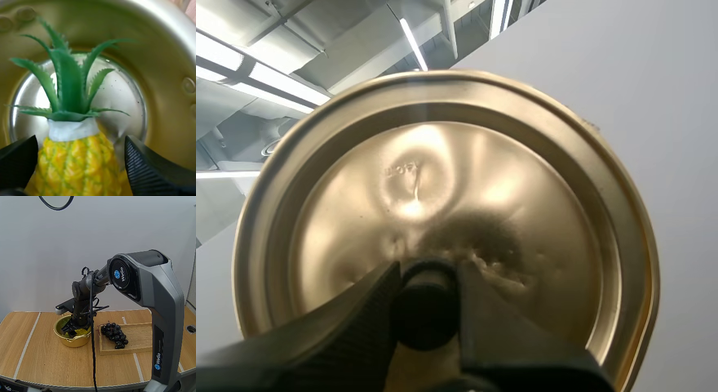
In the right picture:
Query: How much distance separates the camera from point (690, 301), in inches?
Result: Approximately 13.8 inches.
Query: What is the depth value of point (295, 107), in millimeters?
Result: It's 1804 millimeters away.
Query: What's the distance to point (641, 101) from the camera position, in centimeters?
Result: The depth is 30.7 centimeters.
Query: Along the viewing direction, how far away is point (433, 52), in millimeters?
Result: The camera is 2480 millimeters from point (433, 52).
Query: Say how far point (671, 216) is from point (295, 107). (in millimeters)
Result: Approximately 1962 millimeters.
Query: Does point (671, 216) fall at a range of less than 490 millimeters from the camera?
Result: yep
